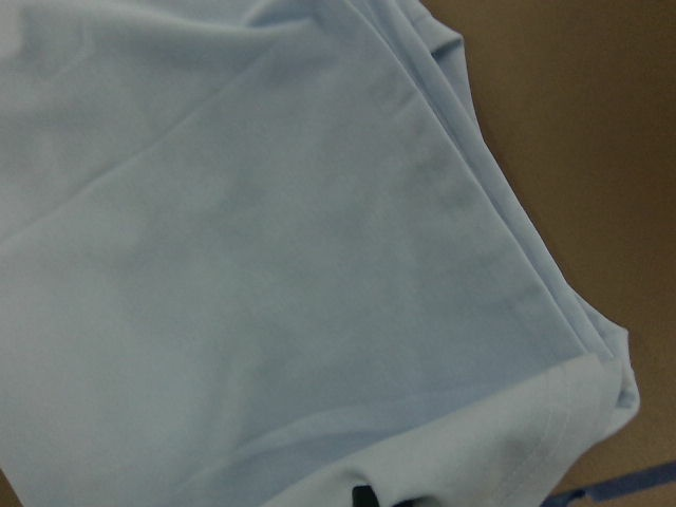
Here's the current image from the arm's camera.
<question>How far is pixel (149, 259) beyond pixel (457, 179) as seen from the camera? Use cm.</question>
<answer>roughly 3.7 centimeters</answer>
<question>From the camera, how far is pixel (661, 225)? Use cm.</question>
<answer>roughly 22.6 centimeters</answer>
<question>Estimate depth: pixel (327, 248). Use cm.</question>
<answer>roughly 25.9 centimeters</answer>
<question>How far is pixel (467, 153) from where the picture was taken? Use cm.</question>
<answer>roughly 23.9 centimeters</answer>
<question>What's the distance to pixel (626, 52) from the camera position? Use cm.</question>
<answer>roughly 22.3 centimeters</answer>
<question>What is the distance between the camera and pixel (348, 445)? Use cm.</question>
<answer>roughly 26.1 centimeters</answer>
